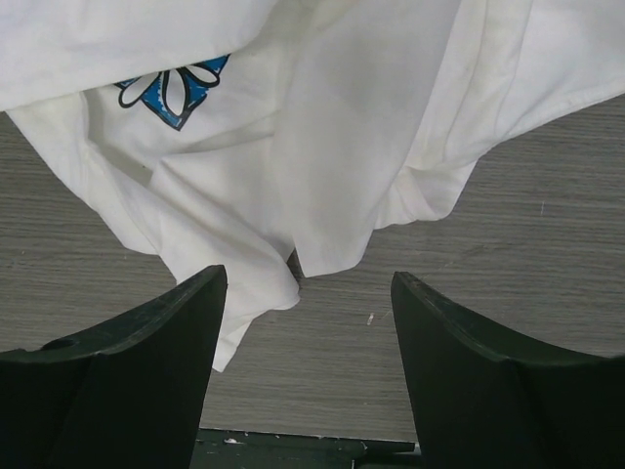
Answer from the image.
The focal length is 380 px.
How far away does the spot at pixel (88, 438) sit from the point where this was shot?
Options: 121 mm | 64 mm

64 mm

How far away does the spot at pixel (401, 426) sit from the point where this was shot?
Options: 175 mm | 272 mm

272 mm

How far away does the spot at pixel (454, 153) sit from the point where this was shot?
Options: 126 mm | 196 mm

196 mm

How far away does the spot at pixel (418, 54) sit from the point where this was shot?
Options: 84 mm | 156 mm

156 mm

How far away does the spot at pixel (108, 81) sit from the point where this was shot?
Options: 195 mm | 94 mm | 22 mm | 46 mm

195 mm

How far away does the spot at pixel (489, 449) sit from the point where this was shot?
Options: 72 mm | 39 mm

72 mm

